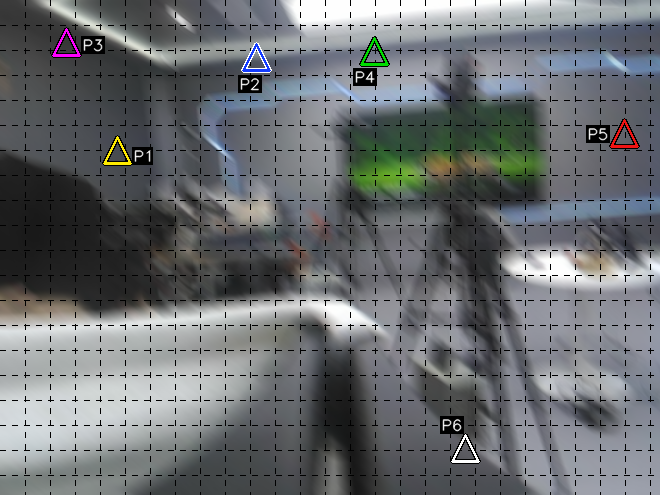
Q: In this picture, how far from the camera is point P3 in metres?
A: 4.03 metres.
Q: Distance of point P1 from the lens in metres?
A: 4.66 metres.
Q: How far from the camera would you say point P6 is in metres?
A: 0.07 metres.
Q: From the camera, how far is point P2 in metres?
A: 5.35 metres.
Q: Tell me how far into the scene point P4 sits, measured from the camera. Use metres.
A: 5.28 metres.
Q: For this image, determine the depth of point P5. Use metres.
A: 5.02 metres.
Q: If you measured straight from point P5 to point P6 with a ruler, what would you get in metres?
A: 5.79 metres.
